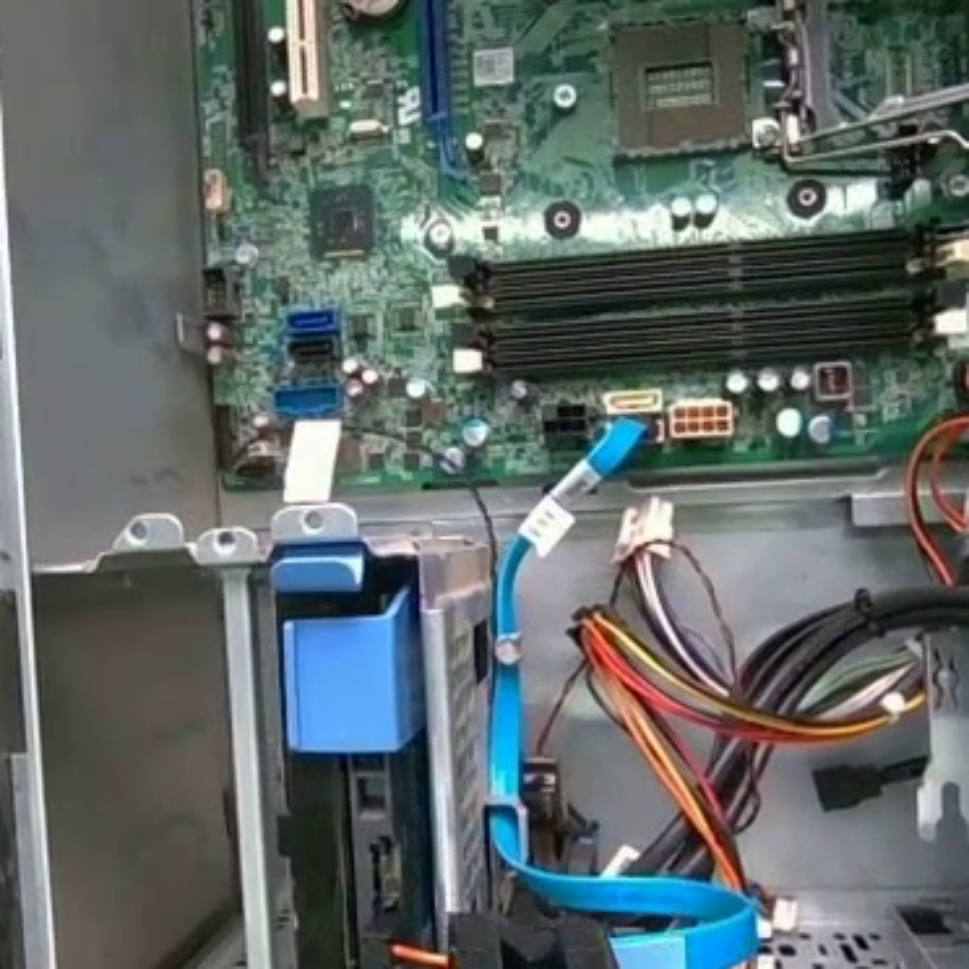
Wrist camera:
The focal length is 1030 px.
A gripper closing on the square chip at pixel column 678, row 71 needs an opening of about 0.04 m.
